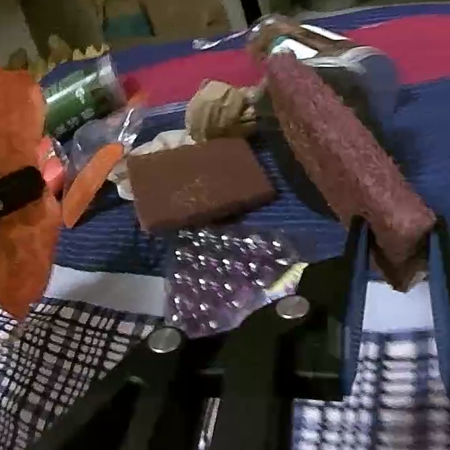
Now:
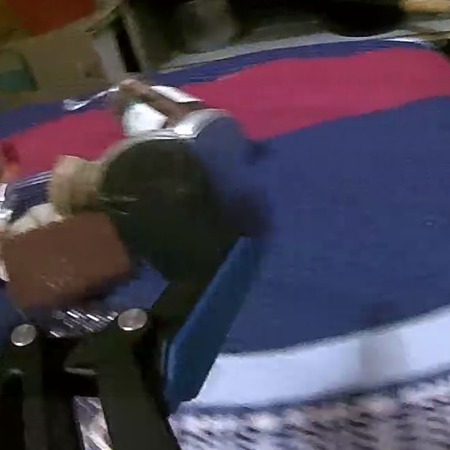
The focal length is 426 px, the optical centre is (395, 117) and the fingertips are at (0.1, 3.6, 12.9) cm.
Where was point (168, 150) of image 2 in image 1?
[328, 77]
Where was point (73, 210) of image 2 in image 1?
[208, 136]
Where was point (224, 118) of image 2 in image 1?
[379, 55]
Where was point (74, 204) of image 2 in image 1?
[211, 129]
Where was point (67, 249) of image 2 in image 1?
[202, 171]
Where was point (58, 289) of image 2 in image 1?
[191, 208]
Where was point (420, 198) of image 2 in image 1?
out of view
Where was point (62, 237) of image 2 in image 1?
[198, 159]
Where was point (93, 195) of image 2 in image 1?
[236, 121]
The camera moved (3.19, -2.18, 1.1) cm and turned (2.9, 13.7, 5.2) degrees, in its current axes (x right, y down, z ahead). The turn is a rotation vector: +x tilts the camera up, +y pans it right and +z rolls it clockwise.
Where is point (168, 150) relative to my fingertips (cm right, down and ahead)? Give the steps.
Match in image 1: (328, 77)
Lens distortion: too large to triangulate
Depth by eye ≈ 18.8 cm
Right of the camera ≈ -11.2 cm
Down from the camera ≈ 1.6 cm
Offset = (right, down, depth) − fingertips = (-11.2, 1.6, 18.8) − (0.1, 3.6, 12.9) = (-11.3, -2.0, 5.9) cm
Between the fingers? no
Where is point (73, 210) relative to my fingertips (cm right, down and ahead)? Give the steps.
Match in image 1: (208, 136)
Lens distortion: too large to triangulate
Depth by eye ≈ 21.1 cm
Right of the camera ≈ -20.8 cm
Down from the camera ≈ 6.0 cm
Offset = (right, down, depth) − fingertips = (-20.8, 6.0, 21.1) − (0.1, 3.6, 12.9) = (-20.9, 2.4, 8.2) cm
Between the fingers? no
